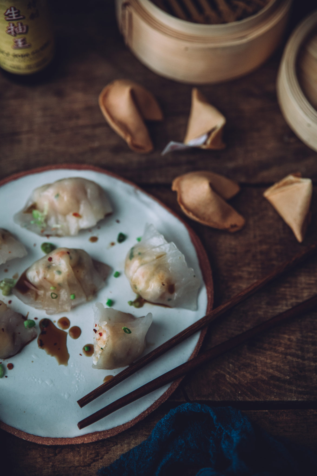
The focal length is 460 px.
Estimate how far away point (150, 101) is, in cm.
44.4
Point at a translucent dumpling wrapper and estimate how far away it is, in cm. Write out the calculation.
Pixel: (64, 207)
Endpoints: (14, 219), (107, 198)
Span in the image = √((107 - 14)² + (219 - 198)²) = 95 px
Real span ≈ 8.3 cm
Distance from the camera = focal length · real span / span in the image = 460 · 8.3 / 95 = 40.2 cm
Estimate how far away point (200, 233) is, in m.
0.41
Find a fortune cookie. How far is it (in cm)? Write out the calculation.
Pixel: (130, 112)
Endpoints: (114, 81), (150, 151)
Span in the image = √((150 - 114)² + (151 - 81)²) = 79 px
Real span ≈ 7.4 cm
Distance from the camera = focal length · real span / span in the image = 460 · 7.4 / 79 = 43.1 cm
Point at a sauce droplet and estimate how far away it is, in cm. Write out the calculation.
Pixel: (53, 341)
Endpoints: (41, 319), (66, 364)
Span in the image = √((66 - 41)² + (364 - 319)²) = 51 px
Real span ≈ 4.1 cm
Distance from the camera = focal length · real span / span in the image = 460 · 4.1 / 51 = 37.0 cm
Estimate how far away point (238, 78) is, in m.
0.47
